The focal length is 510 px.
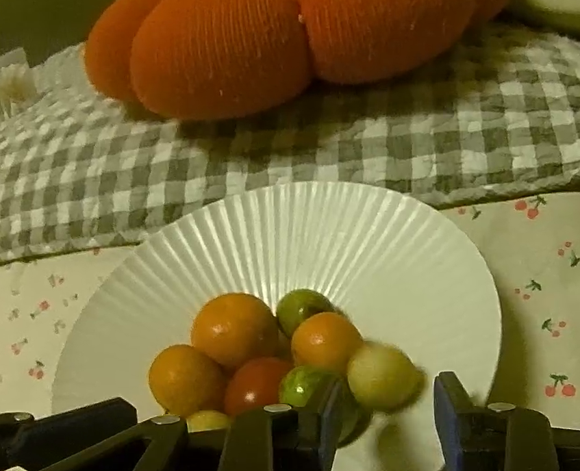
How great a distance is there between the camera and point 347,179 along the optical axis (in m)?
0.311

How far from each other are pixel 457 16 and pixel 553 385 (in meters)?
0.230

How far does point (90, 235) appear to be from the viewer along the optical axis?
1.224 feet

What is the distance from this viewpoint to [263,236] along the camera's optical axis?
0.290 metres

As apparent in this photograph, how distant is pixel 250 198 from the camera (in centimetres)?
30.2

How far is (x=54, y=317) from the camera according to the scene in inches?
13.24

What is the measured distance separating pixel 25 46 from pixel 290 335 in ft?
3.182

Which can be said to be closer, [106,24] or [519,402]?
[519,402]

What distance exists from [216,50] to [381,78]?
0.109 m

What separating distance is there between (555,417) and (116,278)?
0.237 meters

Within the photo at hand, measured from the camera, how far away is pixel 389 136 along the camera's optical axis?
1.039 ft

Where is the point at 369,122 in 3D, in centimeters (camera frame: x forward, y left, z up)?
(32.8, -5.1, 7.4)

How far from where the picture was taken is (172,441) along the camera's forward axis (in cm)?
8.3

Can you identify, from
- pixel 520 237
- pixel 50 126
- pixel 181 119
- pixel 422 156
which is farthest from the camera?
pixel 50 126

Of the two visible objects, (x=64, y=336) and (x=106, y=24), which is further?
(x=106, y=24)

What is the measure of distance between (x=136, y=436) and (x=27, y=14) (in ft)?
3.488

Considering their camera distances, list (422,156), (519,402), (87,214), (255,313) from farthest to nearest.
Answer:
1. (87,214)
2. (422,156)
3. (255,313)
4. (519,402)

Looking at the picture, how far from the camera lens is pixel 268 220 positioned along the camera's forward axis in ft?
0.960

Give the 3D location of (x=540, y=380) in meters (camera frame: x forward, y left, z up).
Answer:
(0.198, -0.108, -0.064)

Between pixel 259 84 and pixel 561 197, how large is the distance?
0.631 ft

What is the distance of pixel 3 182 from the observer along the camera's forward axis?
418mm

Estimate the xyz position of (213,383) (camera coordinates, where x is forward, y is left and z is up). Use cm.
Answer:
(21.1, 3.4, -6.2)

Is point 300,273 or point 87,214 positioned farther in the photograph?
point 87,214
